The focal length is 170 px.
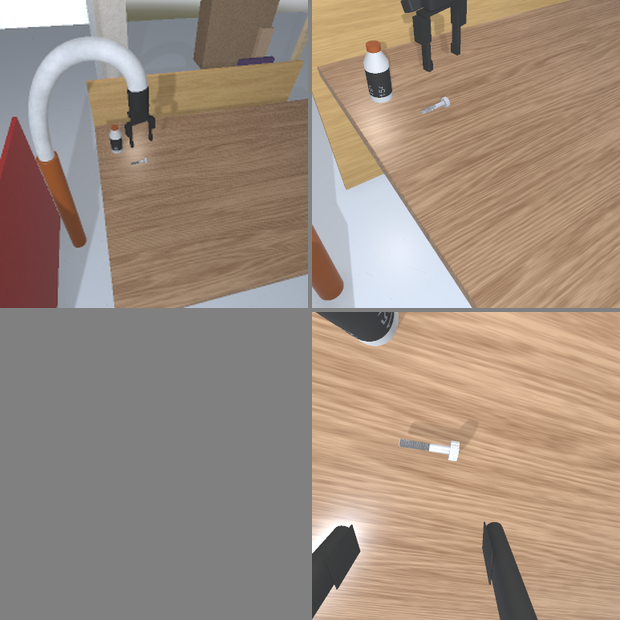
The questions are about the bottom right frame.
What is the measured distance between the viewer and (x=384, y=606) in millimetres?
320

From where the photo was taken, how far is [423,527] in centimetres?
25.8

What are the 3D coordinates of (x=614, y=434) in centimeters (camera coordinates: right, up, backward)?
(19.4, 4.2, -23.3)

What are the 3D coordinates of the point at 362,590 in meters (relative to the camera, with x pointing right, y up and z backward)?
(-0.189, -0.226, -0.298)

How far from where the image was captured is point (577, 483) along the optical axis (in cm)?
25.7

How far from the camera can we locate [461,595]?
1.078ft

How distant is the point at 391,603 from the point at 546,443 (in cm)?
39.6

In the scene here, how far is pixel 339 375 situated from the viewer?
0.17m

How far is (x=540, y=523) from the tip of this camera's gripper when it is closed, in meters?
0.24

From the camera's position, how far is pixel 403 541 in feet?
0.87

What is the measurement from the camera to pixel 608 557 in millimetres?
326

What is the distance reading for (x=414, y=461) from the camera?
21.7 centimetres

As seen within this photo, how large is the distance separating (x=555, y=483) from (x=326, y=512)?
33.2 cm

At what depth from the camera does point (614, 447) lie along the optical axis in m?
0.24

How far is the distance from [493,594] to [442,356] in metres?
0.41

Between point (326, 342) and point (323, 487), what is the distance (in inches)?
6.69

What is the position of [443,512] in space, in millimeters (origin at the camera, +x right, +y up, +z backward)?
(-35, -70, -252)

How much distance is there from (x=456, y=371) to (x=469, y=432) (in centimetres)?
6.7

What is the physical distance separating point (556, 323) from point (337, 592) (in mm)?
507
